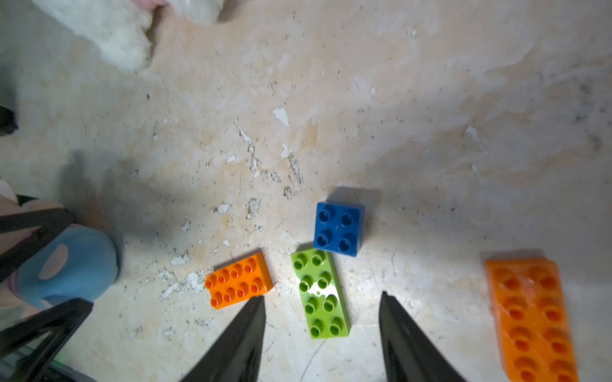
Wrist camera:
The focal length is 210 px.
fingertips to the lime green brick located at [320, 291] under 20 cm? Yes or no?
Yes.

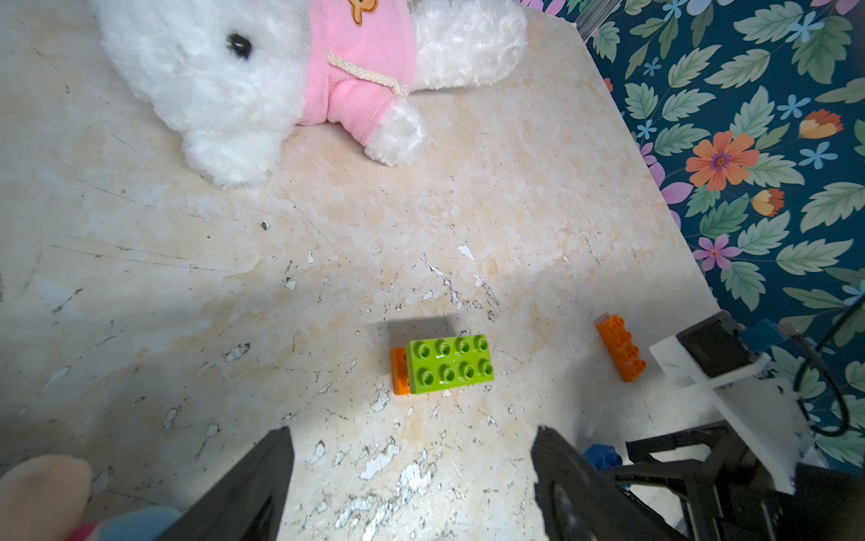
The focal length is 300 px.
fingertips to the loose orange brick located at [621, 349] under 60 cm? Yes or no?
Yes.

